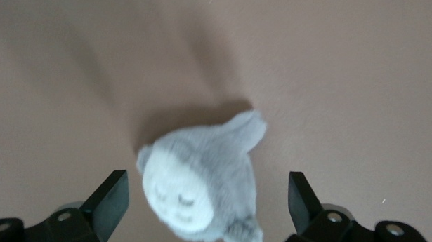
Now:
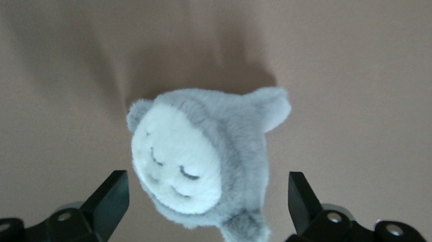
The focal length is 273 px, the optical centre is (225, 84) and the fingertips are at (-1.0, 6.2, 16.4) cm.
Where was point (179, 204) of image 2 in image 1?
[186, 227]
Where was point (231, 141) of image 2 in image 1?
[213, 167]
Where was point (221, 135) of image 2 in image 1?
[204, 165]
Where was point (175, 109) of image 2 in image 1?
[168, 151]
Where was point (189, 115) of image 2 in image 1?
[178, 154]
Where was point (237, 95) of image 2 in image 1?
[217, 126]
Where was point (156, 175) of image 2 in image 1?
[163, 206]
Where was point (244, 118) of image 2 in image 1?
[222, 146]
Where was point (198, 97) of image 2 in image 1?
[184, 137]
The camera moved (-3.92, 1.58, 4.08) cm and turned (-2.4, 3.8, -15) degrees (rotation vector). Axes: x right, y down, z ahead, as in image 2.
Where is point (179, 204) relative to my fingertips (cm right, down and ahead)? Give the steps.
Same point in image 1: (186, 227)
Lens distortion: small
With the camera's turn undone = (186, 227) rotated by (2.4, -3.8, 15) degrees = (134, 198)
Disparity in x = 134 - 179 = -45 px
Pixels from centre = 134 - 225 = -91 px
Depth = (focal length · move right - pixels from centre · move ahead) / disparity = (273 · (-3.92) - (-91) · 4.08) / (-45) = (-1070.16 - (-371.28)) / (-45) = -698.88 / (-45) = 15.5 cm
Right of the camera = (x - centre x) · depth / focal length = (179 - 225) · 15.5 / 273 = -2.6 cm
Down from the camera = (y - centre y) · depth / focal length = (204 - 84) · 15.5 / 273 = 6.8 cm
Offset = (right, down, depth) - fingertips = (-2.6, 6.8, 15.5) - (-1.0, 6.2, 16.4) = (-1.6, 0.6, -0.9) cm
Between the fingers? yes
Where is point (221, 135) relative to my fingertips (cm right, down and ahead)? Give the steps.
Same point in image 1: (204, 165)
Lens distortion: small
With the camera's turn undone = (204, 165) rotated by (2.4, -3.8, 15) degrees = (167, 143)
Disparity in x = 167 - 221 = -54 px
Pixels from centre = 167 - 225 = -58 px
Depth = (focal length · move right - pixels from centre · move ahead) / disparity = (273 · (-3.92) - (-58) · 4.08) / (-54) = (-1070.16 - (-236.64)) / (-54) = -833.52 / (-54) = 15.4 cm
Right of the camera = (x - centre x) · depth / focal length = (221 - 225) · 15.4 / 273 = -0.2 cm
Down from the camera = (y - centre y) · depth / focal length = (135 - 84) · 15.4 / 273 = 2.9 cm
Offset = (right, down, depth) - fingertips = (-0.2, 2.9, 15.4) - (-1.0, 6.2, 16.4) = (0.8, -3.3, -1.0) cm
Between the fingers? no
